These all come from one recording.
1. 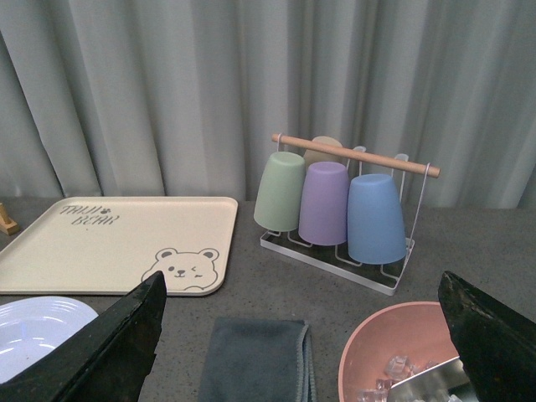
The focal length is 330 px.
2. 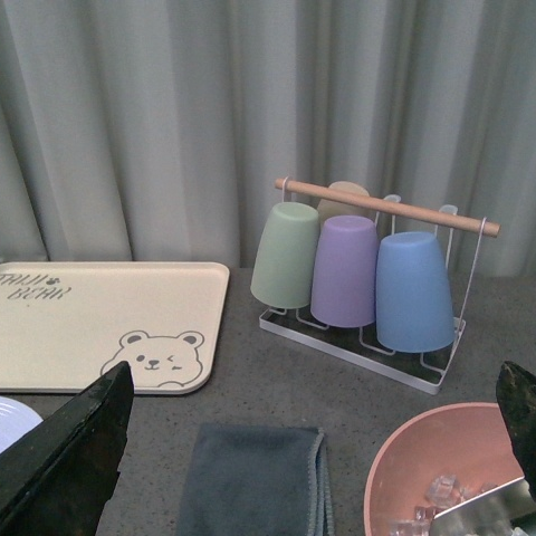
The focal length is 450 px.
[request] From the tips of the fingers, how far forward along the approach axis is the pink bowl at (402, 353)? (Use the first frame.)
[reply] 0.146 m
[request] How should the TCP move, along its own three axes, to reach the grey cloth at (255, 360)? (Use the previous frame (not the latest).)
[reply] 0.023 m left, 0.272 m down and 0.163 m forward
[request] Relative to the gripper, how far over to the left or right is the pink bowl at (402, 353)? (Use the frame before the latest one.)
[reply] 0.131 m right
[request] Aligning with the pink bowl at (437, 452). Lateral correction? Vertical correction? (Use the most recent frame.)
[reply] 0.120 m right and 0.218 m down
